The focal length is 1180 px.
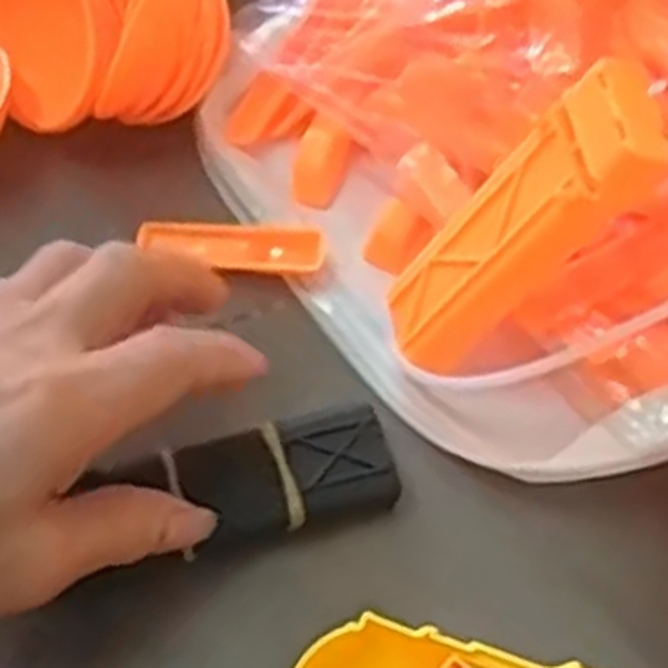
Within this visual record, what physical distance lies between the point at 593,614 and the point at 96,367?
0.176 m

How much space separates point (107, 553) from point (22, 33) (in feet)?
0.630

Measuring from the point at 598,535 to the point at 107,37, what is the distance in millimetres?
216

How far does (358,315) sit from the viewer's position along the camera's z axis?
39.0 centimetres

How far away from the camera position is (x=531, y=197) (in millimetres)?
325

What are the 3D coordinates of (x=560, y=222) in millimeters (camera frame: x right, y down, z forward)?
(59, -29, 316)

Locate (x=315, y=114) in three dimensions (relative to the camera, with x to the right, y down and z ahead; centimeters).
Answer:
(-0.7, -7.4, 41.2)

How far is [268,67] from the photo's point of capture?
1.346ft

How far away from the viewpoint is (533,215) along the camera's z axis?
323mm

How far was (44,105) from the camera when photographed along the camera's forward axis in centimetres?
39.9

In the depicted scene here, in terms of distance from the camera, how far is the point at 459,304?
0.350m

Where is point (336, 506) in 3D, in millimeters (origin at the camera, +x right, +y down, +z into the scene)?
(1, 51, 347)

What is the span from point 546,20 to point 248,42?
10.5 cm

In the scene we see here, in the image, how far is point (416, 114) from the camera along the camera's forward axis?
387mm

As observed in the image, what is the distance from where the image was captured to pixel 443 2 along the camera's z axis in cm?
36.2

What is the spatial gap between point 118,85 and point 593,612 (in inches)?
8.70

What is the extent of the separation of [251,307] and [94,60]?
92mm

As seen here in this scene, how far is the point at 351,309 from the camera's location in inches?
15.40
